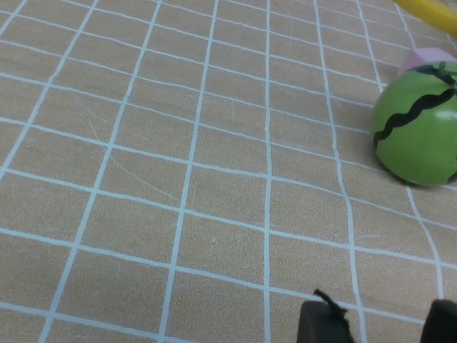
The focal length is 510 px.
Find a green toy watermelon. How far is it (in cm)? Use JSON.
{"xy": [440, 120], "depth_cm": 29.0}
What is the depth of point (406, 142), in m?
0.304
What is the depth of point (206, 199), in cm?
28.5
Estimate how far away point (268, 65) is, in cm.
40.7
